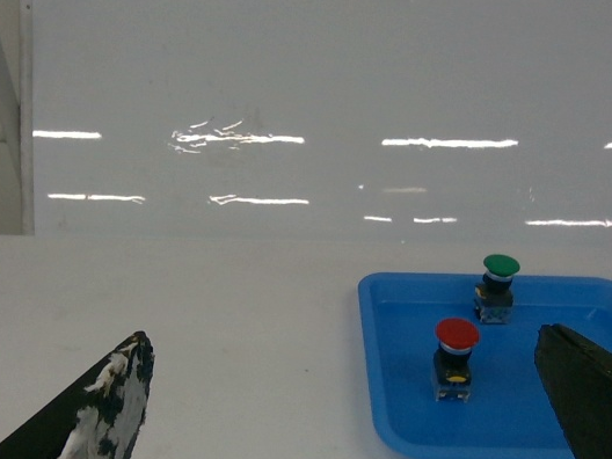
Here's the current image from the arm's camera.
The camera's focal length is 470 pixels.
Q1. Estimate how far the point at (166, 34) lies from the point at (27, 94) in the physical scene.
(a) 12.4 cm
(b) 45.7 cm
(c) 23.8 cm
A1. c

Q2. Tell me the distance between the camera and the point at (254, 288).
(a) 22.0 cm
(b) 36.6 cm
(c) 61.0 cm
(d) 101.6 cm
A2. c

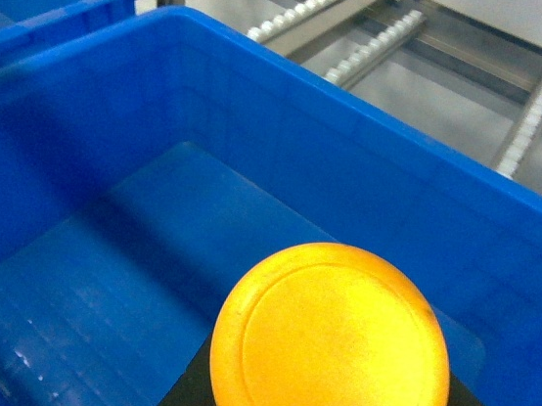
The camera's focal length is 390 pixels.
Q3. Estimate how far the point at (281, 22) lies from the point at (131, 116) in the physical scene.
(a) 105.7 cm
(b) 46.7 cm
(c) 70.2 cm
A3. b

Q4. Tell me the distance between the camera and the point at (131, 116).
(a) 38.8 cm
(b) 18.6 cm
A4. a

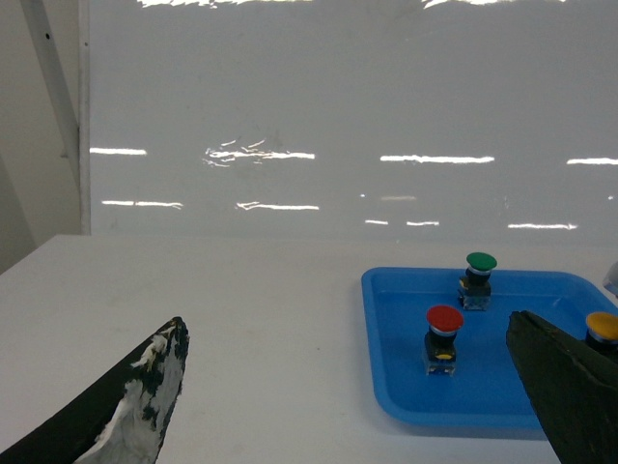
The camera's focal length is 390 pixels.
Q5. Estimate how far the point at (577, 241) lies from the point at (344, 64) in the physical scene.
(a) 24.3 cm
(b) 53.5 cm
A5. b

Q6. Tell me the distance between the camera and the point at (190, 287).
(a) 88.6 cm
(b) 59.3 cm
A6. b

